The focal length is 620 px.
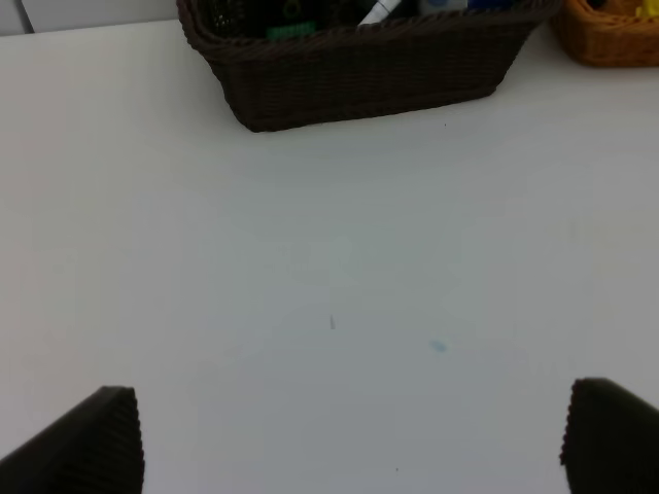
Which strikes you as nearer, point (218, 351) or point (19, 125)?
point (218, 351)

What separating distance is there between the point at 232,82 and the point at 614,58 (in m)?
0.35

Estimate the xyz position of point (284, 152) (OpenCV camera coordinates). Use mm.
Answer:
(-36, -76, 522)

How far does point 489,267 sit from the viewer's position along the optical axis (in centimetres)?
45.9

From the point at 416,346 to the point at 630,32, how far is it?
13.76 inches

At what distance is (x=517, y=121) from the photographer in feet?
1.80

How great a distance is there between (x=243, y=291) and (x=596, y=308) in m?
0.25

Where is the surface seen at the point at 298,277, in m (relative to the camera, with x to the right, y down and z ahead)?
(-0.022, 0.024, 0.451)

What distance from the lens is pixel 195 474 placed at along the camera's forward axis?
36.9 centimetres

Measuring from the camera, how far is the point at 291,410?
1.289 ft

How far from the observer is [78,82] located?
56.6cm

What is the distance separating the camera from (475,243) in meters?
0.47

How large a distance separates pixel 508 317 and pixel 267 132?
0.25 metres

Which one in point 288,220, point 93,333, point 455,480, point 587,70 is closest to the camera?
point 455,480

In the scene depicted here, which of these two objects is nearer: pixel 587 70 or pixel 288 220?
pixel 288 220

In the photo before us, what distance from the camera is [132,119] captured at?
0.54 metres

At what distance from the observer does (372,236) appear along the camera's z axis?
473 mm

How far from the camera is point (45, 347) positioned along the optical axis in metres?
0.41

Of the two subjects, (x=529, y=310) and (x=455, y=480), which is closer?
(x=455, y=480)

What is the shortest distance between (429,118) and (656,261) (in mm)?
213

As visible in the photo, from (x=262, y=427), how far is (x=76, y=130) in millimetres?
306

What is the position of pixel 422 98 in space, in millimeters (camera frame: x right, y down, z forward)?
(81, -126, 542)

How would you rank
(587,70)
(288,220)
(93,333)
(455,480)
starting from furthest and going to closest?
(587,70) > (288,220) > (93,333) > (455,480)
